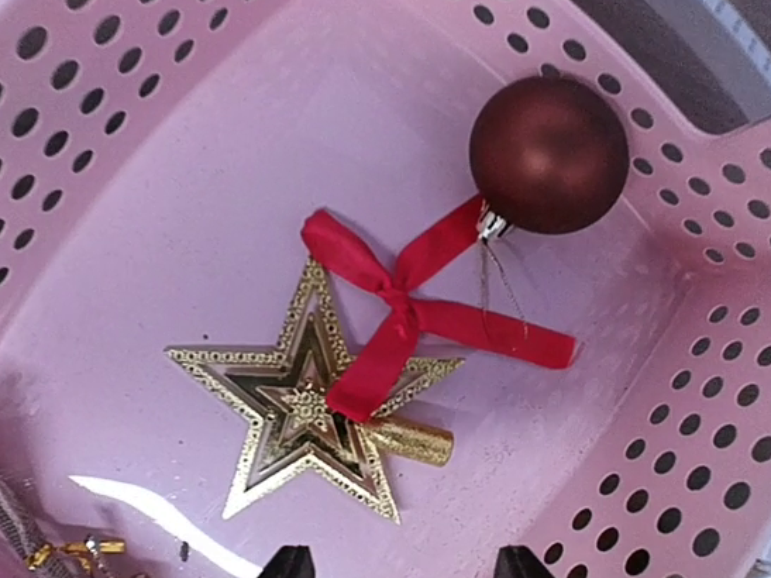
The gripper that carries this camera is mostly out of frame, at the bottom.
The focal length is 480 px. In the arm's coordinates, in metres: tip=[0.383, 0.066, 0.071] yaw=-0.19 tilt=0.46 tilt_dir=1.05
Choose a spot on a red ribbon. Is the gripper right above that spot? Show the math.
Red ribbon: at (362, 389)
Where the gripper would land: (375, 487)
Offset right in the picture ≈ -0.003 m
Offset up in the picture ≈ 0.033 m
Picture right, in the arm's axes = (cos(yaw), sin(yaw)) = (cos(-0.19), sin(-0.19)) = (0.982, -0.189)
Picture up, in the arm's axes = (-sin(yaw), cos(yaw)) = (0.189, 0.982)
Move = offset right × picture right + offset up × picture up = -0.003 × (0.982, -0.189) + 0.033 × (0.189, 0.982) = (0.003, 0.033) m
Target = tip + move = (0.383, 0.066) + (0.003, 0.033) = (0.386, 0.099) m
Distance to move = √(0.003² + 0.033²) = 0.033 m
Lined up (within 0.02 m)? 0.033 ≥ 0.02, so no
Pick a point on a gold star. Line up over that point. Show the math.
Gold star: at (278, 386)
Where the gripper would land: (375, 487)
Offset right in the picture ≈ -0.029 m
Offset up in the picture ≈ 0.034 m
Picture right, in the arm's axes = (cos(yaw), sin(yaw)) = (cos(-0.19), sin(-0.19)) = (0.982, -0.189)
Picture up, in the arm's axes = (-sin(yaw), cos(yaw)) = (0.189, 0.982)
Move = offset right × picture right + offset up × picture up = -0.029 × (0.982, -0.189) + 0.034 × (0.189, 0.982) = (-0.022, 0.039) m
Target = tip + move = (0.383, 0.066) + (-0.022, 0.039) = (0.361, 0.105) m
Distance to move = √((-0.022)² + 0.039²) = 0.045 m
Lined up before the move (within 0.02 m)? 0.045 ≥ 0.02, so no
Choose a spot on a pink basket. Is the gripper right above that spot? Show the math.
Pink basket: at (143, 137)
Where the gripper would land: (375, 487)
Offset right in the picture ≈ -0.075 m
Offset up in the picture ≈ 0.114 m
Picture right, in the arm's axes = (cos(yaw), sin(yaw)) = (cos(-0.19), sin(-0.19)) = (0.982, -0.189)
Picture up, in the arm's axes = (-sin(yaw), cos(yaw)) = (0.189, 0.982)
Move = offset right × picture right + offset up × picture up = -0.075 × (0.982, -0.189) + 0.114 × (0.189, 0.982) = (-0.052, 0.126) m
Target = tip + move = (0.383, 0.066) + (-0.052, 0.126) = (0.331, 0.192) m
Distance to move = √((-0.052)² + 0.126²) = 0.136 m
Lined up (within 0.02 m)? 0.136 ≥ 0.02, so no
